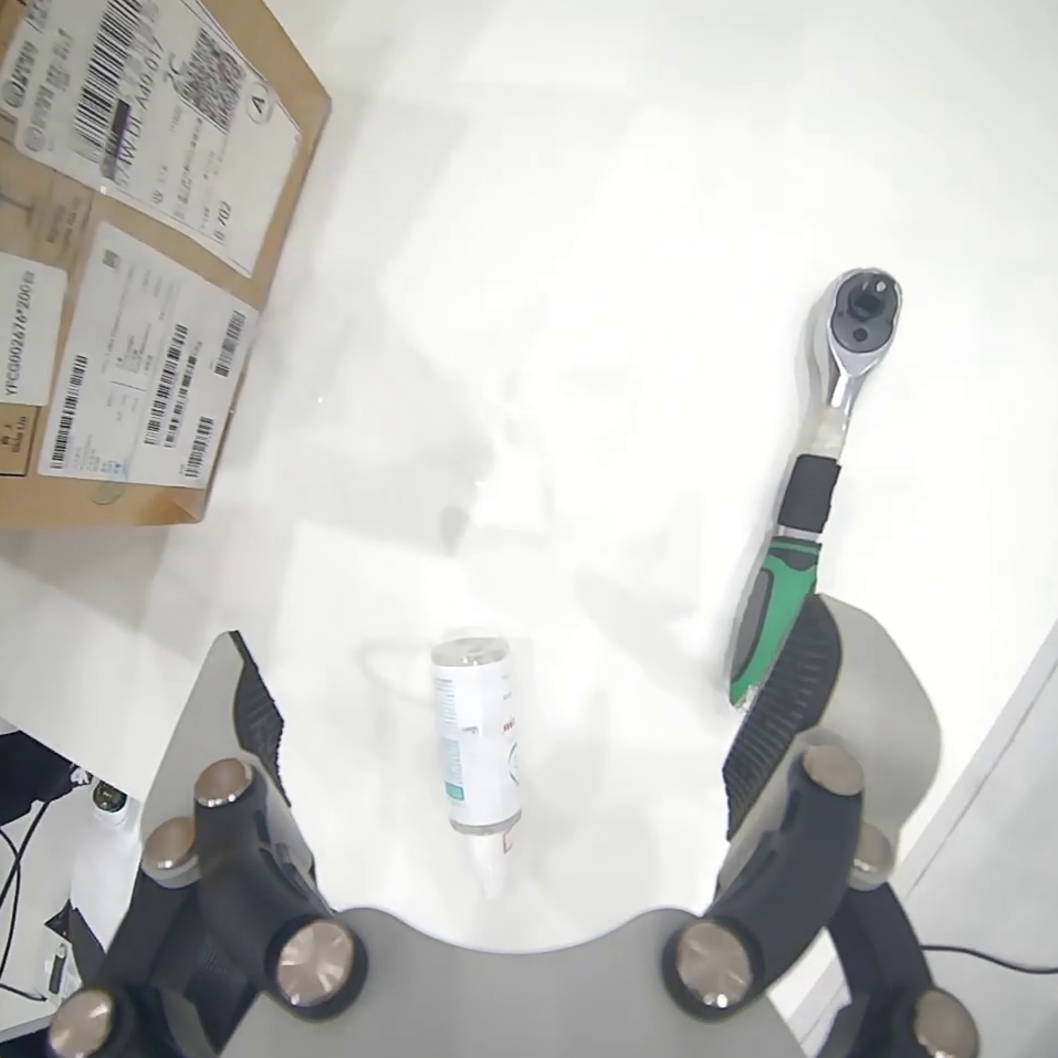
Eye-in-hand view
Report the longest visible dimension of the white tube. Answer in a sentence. The longest side of the white tube is approximately 14.0 centimetres.
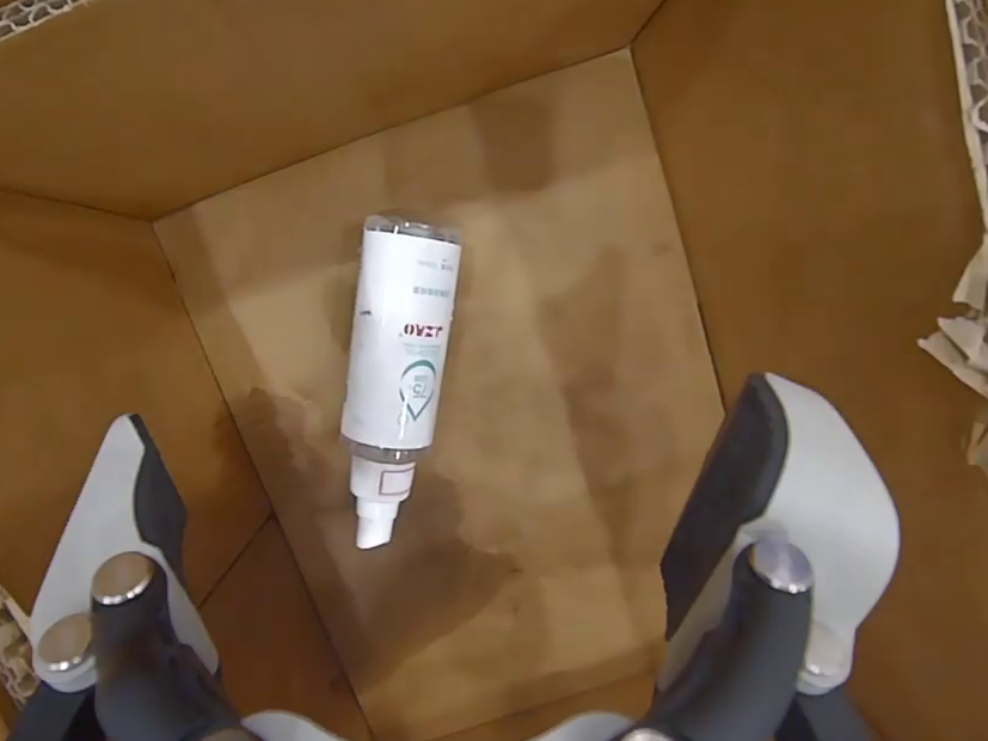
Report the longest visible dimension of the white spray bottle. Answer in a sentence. The longest side of the white spray bottle is approximately 13.7 centimetres.
